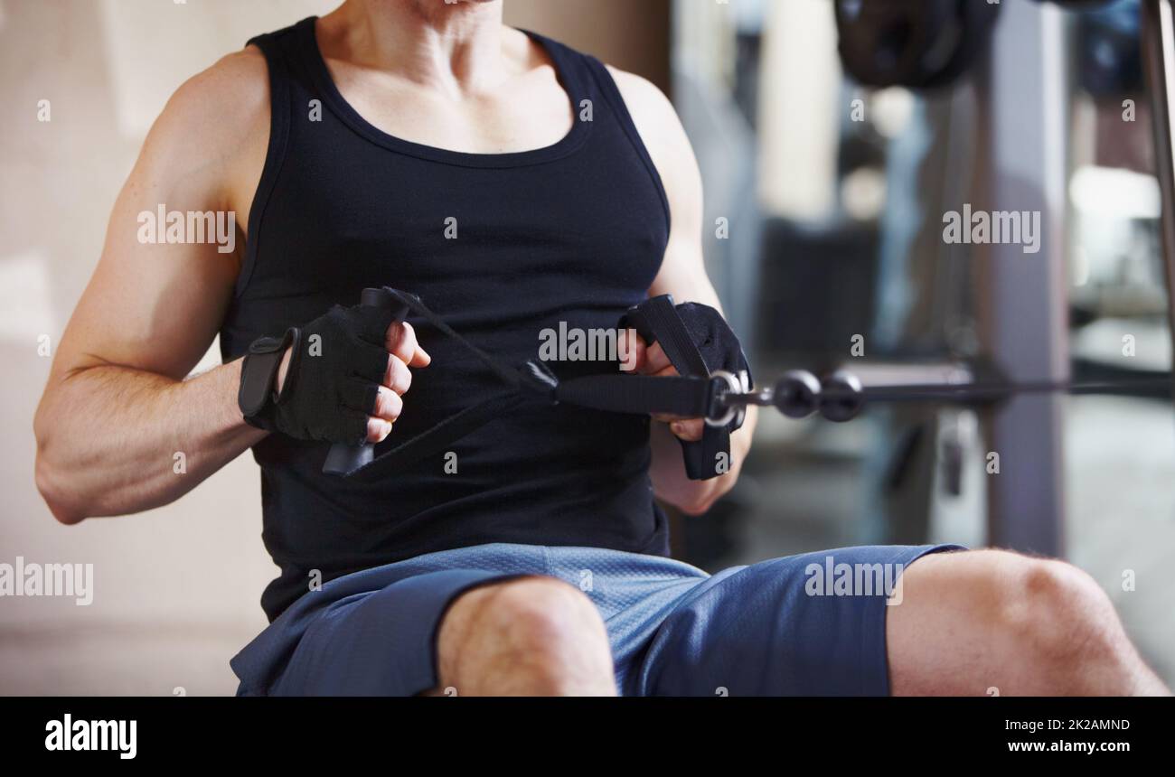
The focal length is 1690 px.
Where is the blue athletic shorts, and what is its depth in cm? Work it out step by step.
Position in the image: (631, 603)
Edge pixels: (231, 661), (948, 549)
Size in pixels = sqrt((948 - 231)^2 + (661 - 549)^2) = 726 px
Actual size: about 53.6 cm
Distance = focal length * actual size / size in pixels = 1690 * 53.6 / 726 = 124.8 cm
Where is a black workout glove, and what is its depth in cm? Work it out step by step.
Position in the image: (332, 377)
Edge pixels: (295, 436), (375, 306)
Size in pixels = sqrt((375 - 295)^2 + (436 - 306)^2) = 153 px
Actual size: about 10.7 cm
Distance = focal length * actual size / size in pixels = 1690 * 10.7 / 153 = 118.2 cm
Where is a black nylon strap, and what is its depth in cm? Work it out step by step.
Position in the image: (577, 393)
Edge pixels: (348, 474), (711, 383)
Size in pixels = sqrt((711 - 348)^2 + (474 - 383)^2) = 374 px
Actual size: about 27.4 cm
Distance = focal length * actual size / size in pixels = 1690 * 27.4 / 374 = 123.8 cm
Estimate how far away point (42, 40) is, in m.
1.418
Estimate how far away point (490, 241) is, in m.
1.344
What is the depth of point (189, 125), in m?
1.316
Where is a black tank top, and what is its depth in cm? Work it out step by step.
Position in the image: (469, 281)
Edge pixels: (314, 23), (478, 544)
Size in pixels = sqrt((478 - 314)^2 + (544 - 23)^2) = 546 px
Actual size: about 43.1 cm
Distance = focal length * actual size / size in pixels = 1690 * 43.1 / 546 = 133.4 cm
